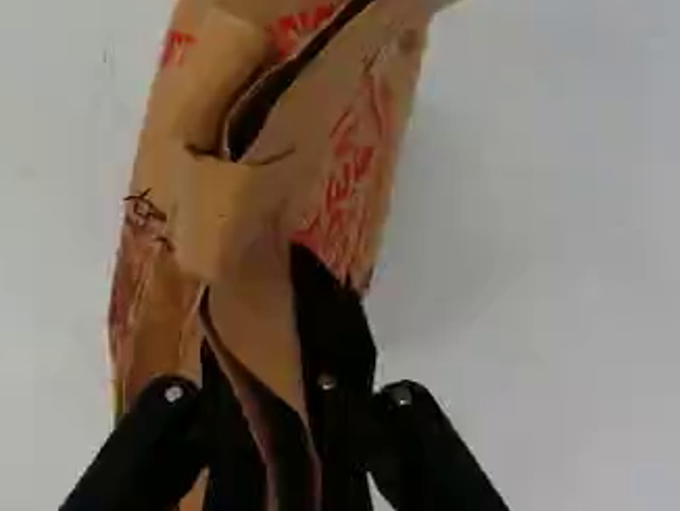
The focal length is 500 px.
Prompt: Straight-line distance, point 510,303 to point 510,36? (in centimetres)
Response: about 27 cm

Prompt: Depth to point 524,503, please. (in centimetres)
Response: about 56 cm

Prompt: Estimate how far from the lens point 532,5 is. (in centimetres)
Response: about 50 cm

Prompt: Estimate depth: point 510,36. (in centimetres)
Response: about 50 cm

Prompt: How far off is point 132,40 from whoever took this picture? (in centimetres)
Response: about 47 cm

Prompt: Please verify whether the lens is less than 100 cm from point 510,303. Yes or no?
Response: yes

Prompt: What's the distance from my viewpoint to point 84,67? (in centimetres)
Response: about 46 cm

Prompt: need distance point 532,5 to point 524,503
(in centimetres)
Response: about 50 cm

